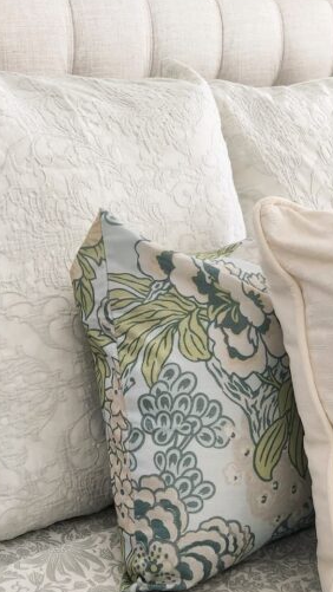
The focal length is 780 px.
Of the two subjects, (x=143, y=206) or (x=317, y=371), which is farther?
(x=143, y=206)

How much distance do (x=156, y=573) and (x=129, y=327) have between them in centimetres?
22

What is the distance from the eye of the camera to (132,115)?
93 cm

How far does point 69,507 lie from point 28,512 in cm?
5

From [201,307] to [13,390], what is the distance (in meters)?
0.20

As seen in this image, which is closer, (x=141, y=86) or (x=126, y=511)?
(x=126, y=511)

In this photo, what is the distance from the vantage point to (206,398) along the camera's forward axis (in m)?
0.73

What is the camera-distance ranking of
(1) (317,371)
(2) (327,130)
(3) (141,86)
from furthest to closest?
(2) (327,130)
(3) (141,86)
(1) (317,371)

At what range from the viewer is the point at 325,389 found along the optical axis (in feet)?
2.24

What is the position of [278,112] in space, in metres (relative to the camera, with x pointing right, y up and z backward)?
(0.17, 0.28, -1.17)

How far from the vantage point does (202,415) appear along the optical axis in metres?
0.72

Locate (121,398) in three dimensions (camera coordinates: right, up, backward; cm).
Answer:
(-4, -9, -73)

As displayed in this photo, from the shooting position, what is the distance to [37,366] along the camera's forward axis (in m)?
0.78

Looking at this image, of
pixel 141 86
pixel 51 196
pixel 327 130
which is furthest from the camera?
pixel 327 130

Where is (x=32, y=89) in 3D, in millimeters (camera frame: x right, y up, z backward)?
(-157, 243, -885)

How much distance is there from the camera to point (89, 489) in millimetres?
814

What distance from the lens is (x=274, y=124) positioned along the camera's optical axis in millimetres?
1154

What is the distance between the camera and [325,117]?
121 cm

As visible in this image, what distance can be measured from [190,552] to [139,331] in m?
0.20

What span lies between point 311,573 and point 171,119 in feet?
1.75

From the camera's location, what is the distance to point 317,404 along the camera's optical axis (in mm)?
686

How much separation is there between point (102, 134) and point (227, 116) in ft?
0.99
